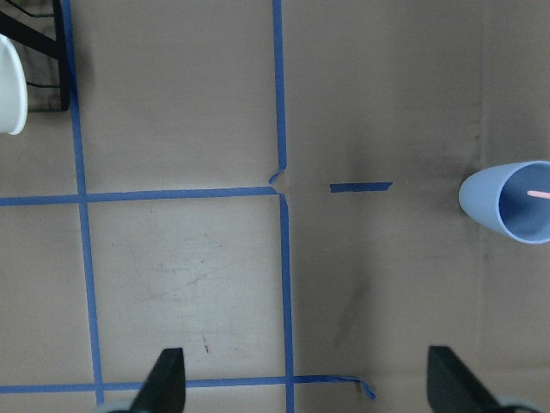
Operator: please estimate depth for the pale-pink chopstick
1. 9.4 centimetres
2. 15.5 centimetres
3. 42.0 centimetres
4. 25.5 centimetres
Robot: 3
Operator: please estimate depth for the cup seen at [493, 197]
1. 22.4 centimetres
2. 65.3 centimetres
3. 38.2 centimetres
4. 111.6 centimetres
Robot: 3
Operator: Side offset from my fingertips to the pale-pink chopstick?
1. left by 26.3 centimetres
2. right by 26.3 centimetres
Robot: 2
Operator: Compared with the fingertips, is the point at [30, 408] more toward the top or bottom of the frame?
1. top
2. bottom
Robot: 2
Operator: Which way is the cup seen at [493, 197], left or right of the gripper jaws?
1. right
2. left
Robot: 1
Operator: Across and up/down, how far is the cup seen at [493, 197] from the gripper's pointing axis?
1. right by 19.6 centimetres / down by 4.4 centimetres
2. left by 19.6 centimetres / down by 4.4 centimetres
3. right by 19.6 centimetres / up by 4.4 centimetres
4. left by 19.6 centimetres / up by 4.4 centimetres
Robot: 3
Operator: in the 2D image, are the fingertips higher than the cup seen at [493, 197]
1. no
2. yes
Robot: 1
